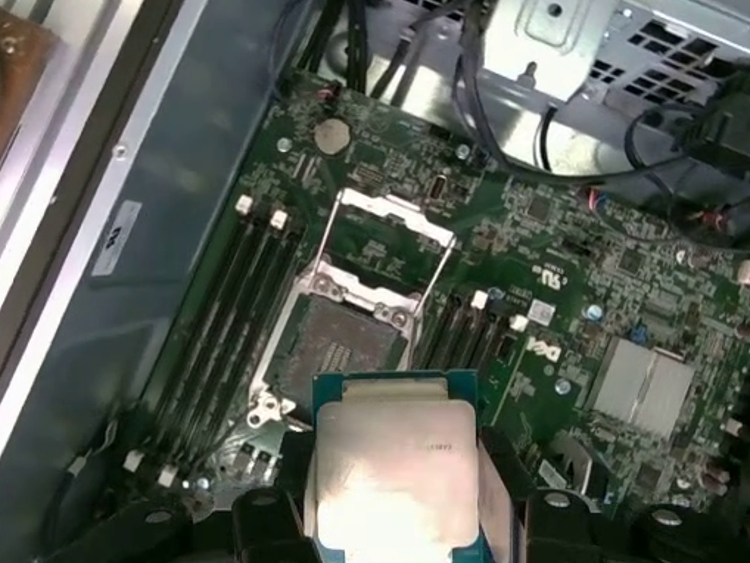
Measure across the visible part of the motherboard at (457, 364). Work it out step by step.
True size ≈ 30.0 cm
Edge pixels: (201, 259), (709, 467)
Apparent size = sqrt((709 - 201)^2 + (467 - 259)^2) = 549 px
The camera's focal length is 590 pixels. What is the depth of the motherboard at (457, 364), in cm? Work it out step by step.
Depth = focal length * true size / apparent size = 590 * 30.0 / 549 = 32.2 cm
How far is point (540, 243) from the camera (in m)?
0.33
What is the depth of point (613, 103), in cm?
35.1
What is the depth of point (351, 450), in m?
0.15
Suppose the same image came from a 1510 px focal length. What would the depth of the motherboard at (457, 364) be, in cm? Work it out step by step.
Depth = focal length * true size / apparent size = 1510 * 30.0 / 549 = 82.5 cm
